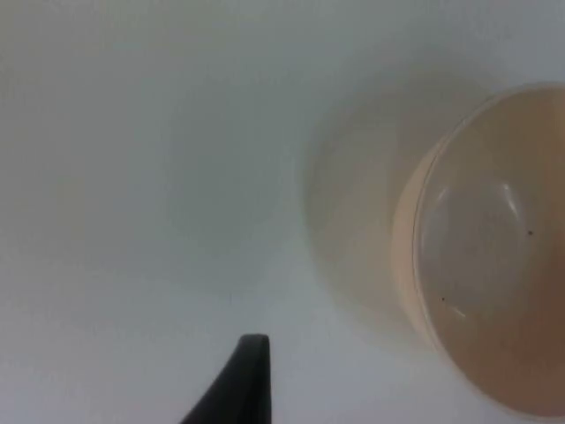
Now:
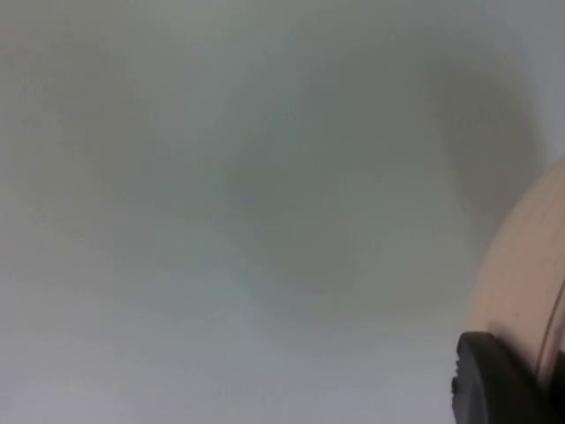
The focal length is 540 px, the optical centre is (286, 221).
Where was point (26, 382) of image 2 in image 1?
[23, 355]
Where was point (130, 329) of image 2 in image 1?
[131, 314]
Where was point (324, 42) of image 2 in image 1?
[330, 85]
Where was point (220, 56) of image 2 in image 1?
[243, 82]
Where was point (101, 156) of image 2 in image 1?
[127, 152]
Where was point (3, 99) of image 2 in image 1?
[44, 88]
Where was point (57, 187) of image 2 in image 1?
[83, 175]
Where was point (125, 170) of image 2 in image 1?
[148, 167]
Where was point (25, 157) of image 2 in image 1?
[57, 143]
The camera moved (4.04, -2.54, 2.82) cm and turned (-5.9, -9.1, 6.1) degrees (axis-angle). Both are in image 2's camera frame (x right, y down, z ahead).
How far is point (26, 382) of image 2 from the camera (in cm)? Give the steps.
In image 1: (23, 355)
Lens distortion: small
Without the rotation = (23, 355) rotated by (5.9, 9.1, -6.1) degrees = (138, 312)
Parallax in x = 138 − 26 = 112 px
Pixels from centre = 138 − 286 = -148 px
Depth = (focal length × move right − pixels from centre × move ahead) / parallax = (540 × 4.04 − (-148) × 2.82) / 112 = (2181.6 − (-417.36)) / 112 = 2598.96 / 112 = 23.2 cm
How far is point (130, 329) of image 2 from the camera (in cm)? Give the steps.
In image 1: (131, 314)
Lens distortion: small
Without the rotation = (131, 314) rotated by (5.9, 9.1, -6.1) degrees = (229, 266)
Parallax in x = 229 − 130 = 99 px
Pixels from centre = 229 − 286 = -57 px
Depth = (focal length × move right − pixels from centre × move ahead) / parallax = (540 × 4.04 − (-57) × 2.82) / 99 = (2181.6 − (-160.74)) / 99 = 2342.34 / 99 = 23.7 cm
